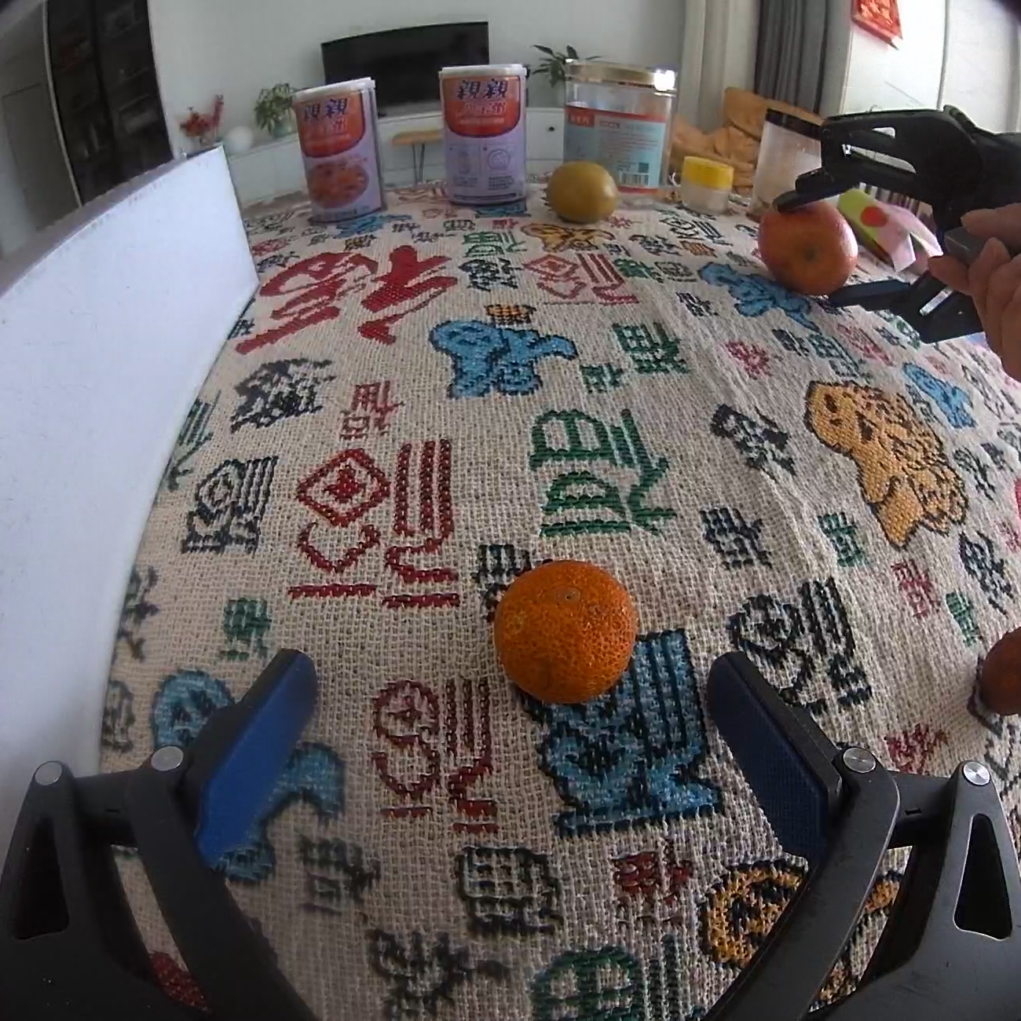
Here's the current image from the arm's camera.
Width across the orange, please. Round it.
Approx. 3 cm
